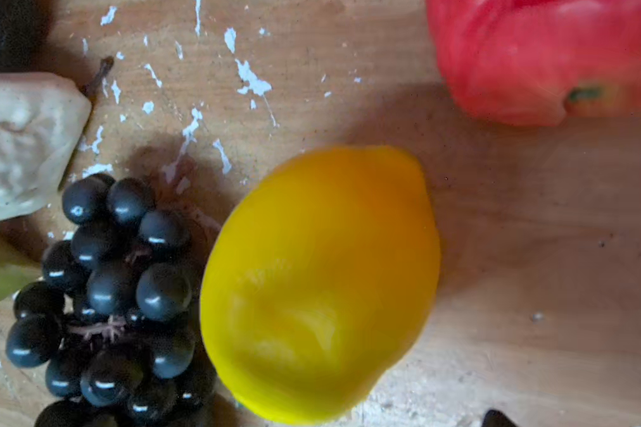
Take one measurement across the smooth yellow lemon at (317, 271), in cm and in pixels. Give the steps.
True size ≈ 6.1 cm
Opposite edges: (241, 203), (406, 351)
Size in pixels = √((406 - 241)² + (351 - 203)²) = 222 px
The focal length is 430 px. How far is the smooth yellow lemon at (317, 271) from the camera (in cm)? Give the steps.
Distance = focal length × true size / size in pixels = 430 × 6.1 / 222 = 11.8 cm
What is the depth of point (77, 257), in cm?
15.8
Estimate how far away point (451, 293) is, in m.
0.151
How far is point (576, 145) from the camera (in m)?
0.136
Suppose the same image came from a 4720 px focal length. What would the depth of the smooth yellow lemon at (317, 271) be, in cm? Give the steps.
Distance = focal length × true size / size in pixels = 4720 × 6.1 / 222 = 129.7 cm
